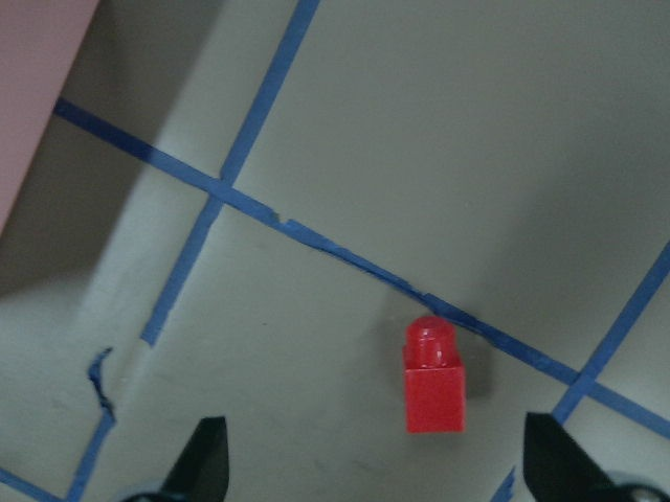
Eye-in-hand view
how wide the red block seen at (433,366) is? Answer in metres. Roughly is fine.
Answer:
Roughly 0.03m.
